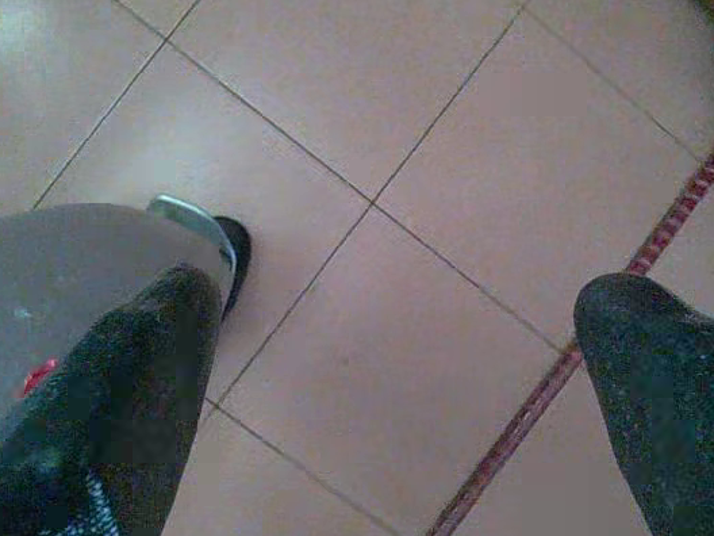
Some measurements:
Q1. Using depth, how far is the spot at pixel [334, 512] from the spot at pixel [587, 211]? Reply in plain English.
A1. roughly 479 mm

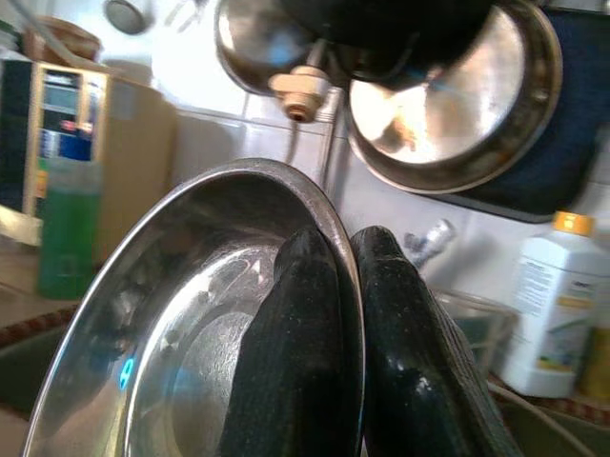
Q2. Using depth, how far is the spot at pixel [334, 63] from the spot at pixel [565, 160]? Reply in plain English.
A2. roughly 302 mm

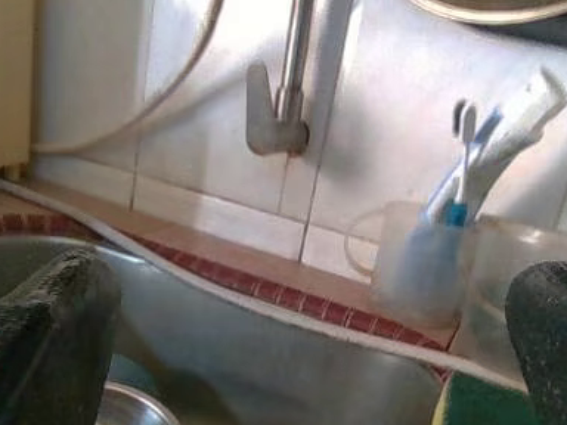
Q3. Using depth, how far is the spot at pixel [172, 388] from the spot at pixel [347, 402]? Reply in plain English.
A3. roughly 156 mm

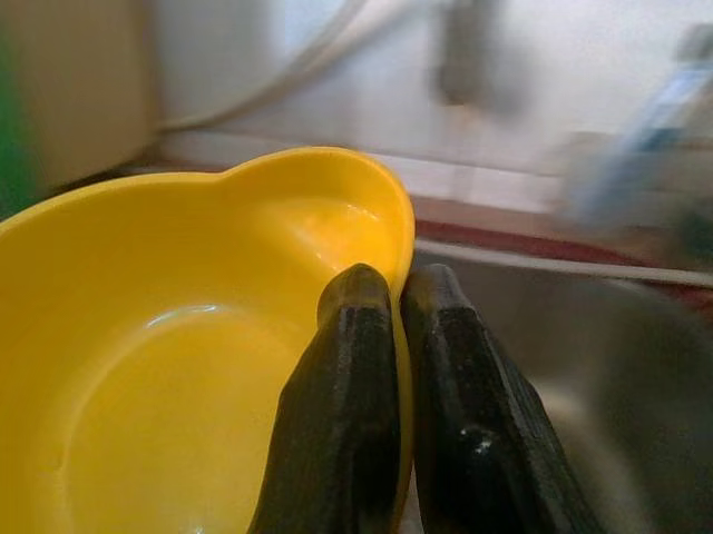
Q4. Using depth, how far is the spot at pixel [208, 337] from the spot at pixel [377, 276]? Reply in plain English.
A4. roughly 71 mm

